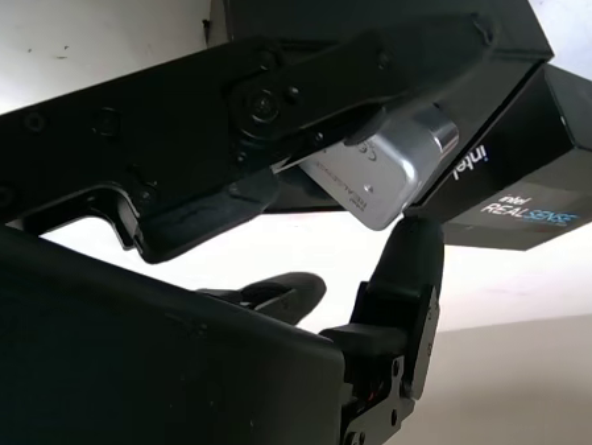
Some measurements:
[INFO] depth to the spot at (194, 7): 153 mm
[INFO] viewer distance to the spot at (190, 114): 84 mm
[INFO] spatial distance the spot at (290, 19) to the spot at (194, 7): 42 mm
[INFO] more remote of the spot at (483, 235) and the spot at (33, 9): the spot at (483, 235)
